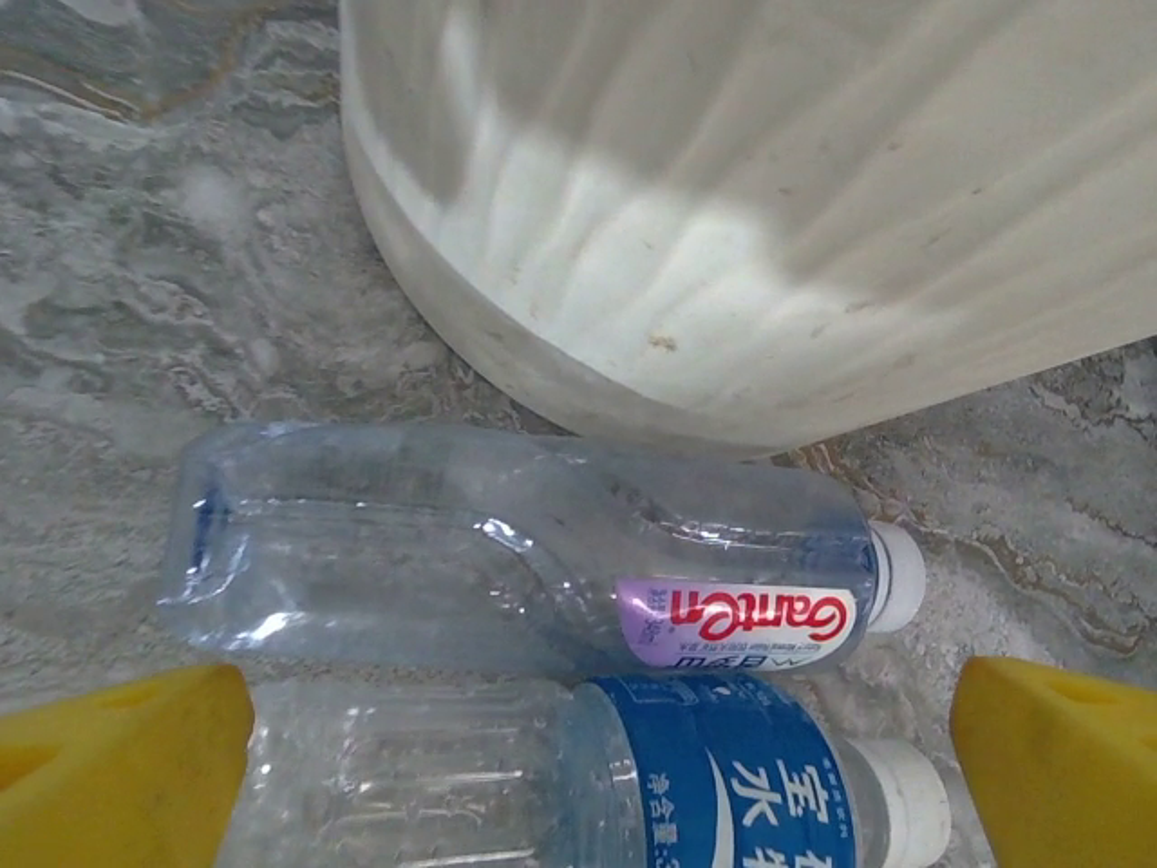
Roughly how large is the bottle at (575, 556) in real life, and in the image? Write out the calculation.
Real size ≈ 18.1 cm
Edges: (172, 526), (922, 582)
Size in pixels = sqrt((922 - 172)^2 + (582 - 526)^2) = 752 px
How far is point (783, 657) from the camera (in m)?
0.17
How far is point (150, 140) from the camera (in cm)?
19.2
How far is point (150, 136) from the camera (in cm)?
19.2
